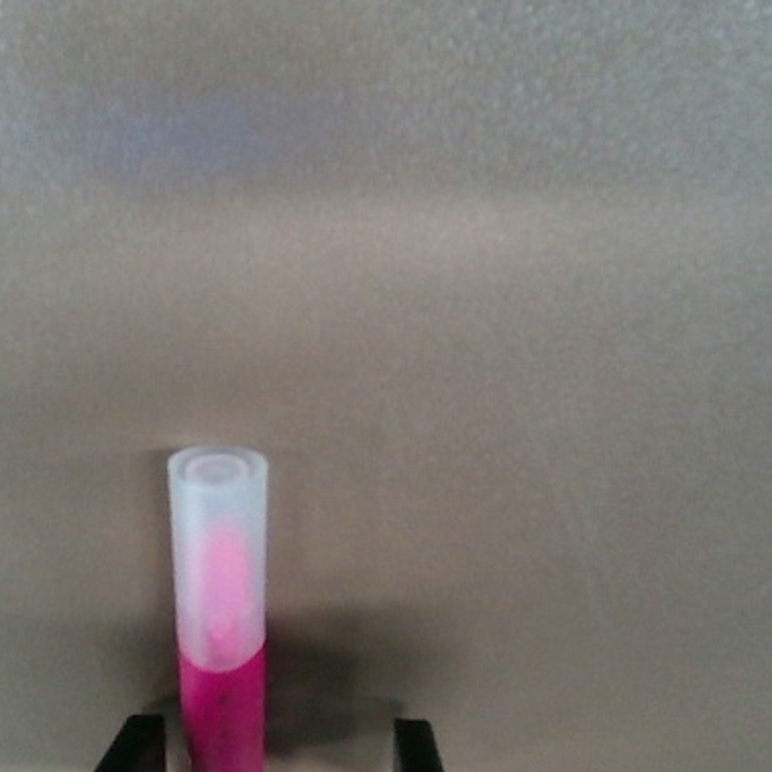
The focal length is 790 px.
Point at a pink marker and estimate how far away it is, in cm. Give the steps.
Pixel: (223, 711)
Endpoints: (182, 711), (265, 711)
Apparent size = 265 - 182 = 83 px
Physical size ~ 1.6 cm
Depth = focal length * physical size / apparent size = 790 * 1.6 / 83 = 15.2 cm
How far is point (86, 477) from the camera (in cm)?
13.1
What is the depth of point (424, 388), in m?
0.125
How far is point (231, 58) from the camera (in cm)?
10.1
